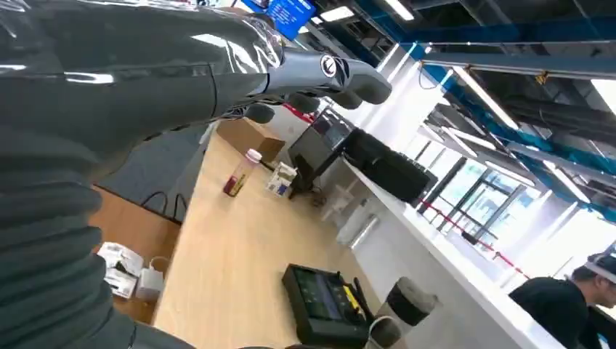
[request] In this photo, does the spot at pixel column 388, row 329 lie less than 100 cm from the point the shot was taken from? Answer in JSON.
[reply] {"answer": true}
[request] Less than 58 cm between the lens and the spot at pixel column 407, row 170? Answer in JSON.
[reply] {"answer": false}
[request] What's the z-distance of the spot at pixel column 359, row 235 from the camera? Give it in cm. Answer in JSON.
[reply] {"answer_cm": 110.3}
